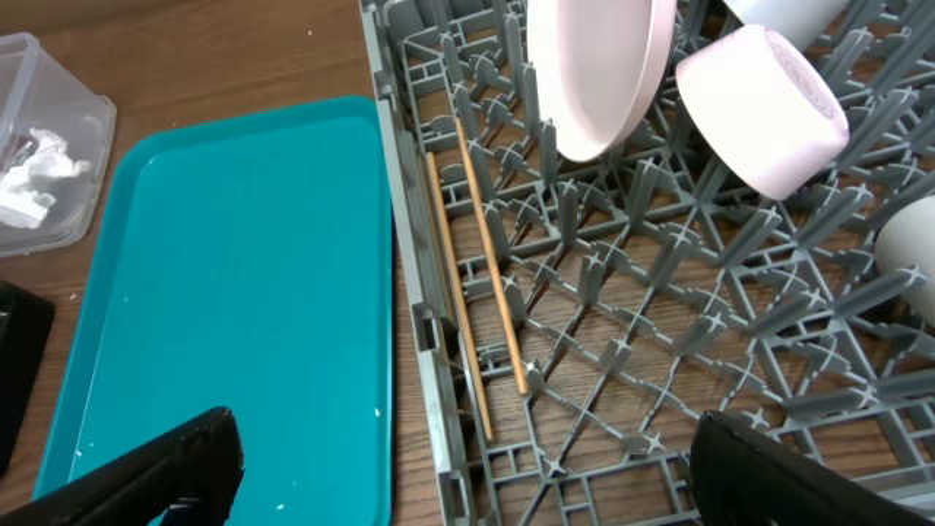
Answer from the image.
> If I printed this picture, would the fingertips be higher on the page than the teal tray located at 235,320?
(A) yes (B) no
(B)
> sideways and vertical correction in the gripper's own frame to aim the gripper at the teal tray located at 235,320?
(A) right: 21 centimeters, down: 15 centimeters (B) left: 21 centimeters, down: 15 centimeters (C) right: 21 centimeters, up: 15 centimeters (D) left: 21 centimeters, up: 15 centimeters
(B)
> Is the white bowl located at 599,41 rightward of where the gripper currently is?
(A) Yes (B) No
(A)
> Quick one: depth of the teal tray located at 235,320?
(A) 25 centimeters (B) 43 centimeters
(B)
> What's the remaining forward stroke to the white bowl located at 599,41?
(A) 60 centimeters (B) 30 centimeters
(B)
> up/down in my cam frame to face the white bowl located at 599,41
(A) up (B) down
(A)
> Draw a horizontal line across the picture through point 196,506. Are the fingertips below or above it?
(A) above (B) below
(A)
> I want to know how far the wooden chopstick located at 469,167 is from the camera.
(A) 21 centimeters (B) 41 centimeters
(B)
